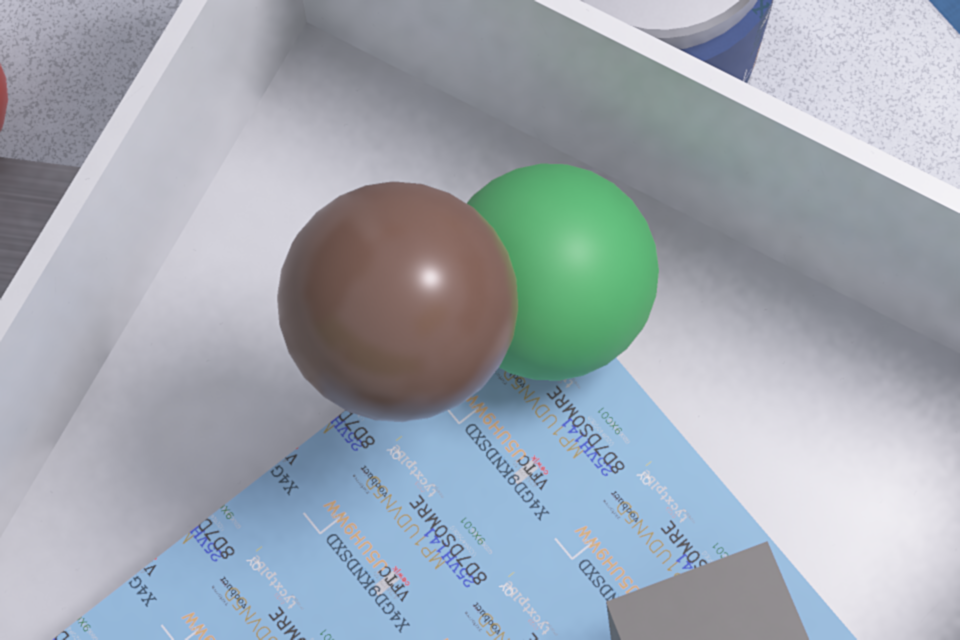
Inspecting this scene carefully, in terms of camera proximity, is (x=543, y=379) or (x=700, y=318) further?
(x=700, y=318)

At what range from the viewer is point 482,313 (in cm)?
74.3

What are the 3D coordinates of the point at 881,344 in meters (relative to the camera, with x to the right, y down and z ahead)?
(0.132, 0.008, 0.873)

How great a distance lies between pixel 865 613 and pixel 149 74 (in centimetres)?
28.5

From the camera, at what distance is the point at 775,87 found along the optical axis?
2.953 feet

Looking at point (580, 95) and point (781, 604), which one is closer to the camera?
point (781, 604)

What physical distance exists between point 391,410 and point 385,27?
0.550 ft

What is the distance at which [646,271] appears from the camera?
0.80 meters

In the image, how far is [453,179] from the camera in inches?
34.95

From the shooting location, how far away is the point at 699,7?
80.6 cm

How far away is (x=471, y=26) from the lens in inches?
32.51

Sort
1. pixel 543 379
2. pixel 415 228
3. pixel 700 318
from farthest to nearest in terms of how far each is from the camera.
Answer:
pixel 700 318, pixel 543 379, pixel 415 228

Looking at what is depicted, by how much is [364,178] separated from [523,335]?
121 mm

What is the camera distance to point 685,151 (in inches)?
32.69

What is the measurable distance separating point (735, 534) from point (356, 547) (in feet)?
0.39

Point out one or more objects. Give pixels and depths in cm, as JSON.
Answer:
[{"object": "ball", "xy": [397, 301], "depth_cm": 73.3}]

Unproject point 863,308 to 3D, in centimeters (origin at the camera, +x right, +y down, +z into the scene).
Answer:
(12.7, -0.4, 87.6)

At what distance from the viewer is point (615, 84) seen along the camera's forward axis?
0.81 m
